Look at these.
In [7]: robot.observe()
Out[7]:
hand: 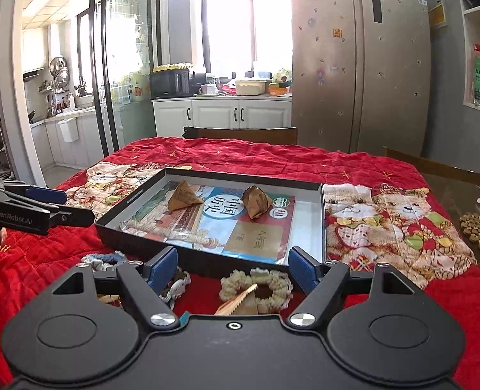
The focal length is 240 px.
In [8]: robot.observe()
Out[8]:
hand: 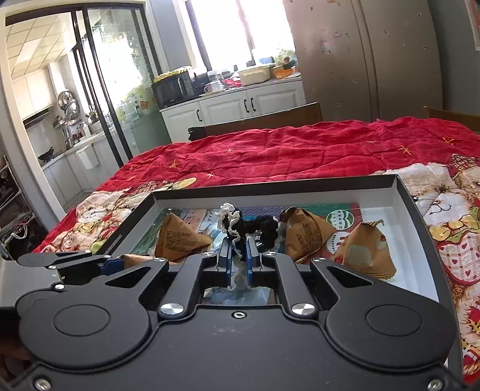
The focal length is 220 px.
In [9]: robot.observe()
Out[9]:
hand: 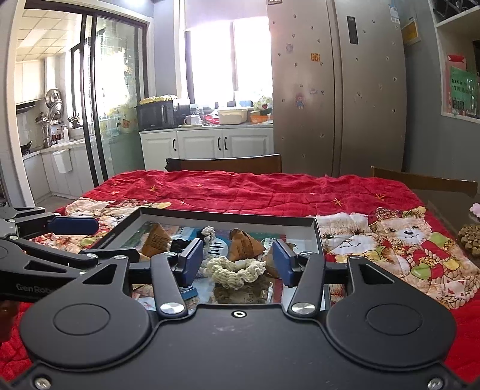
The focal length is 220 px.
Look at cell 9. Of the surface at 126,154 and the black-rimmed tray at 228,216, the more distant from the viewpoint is the surface at 126,154.
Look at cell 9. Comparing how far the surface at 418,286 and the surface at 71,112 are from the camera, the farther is the surface at 71,112.
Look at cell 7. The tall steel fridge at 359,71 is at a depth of 1.14 m.
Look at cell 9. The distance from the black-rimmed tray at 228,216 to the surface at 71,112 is 3.95 m.
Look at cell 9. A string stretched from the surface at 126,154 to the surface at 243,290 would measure 2.25 m.
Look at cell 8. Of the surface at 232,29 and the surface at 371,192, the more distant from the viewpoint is the surface at 232,29.
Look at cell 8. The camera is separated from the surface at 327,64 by 1.03 m.
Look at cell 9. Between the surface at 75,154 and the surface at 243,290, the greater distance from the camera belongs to the surface at 75,154.
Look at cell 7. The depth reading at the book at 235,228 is 0.36 m.
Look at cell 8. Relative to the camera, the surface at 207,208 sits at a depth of 0.29 m.
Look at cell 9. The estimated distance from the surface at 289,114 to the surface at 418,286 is 1.26 m.
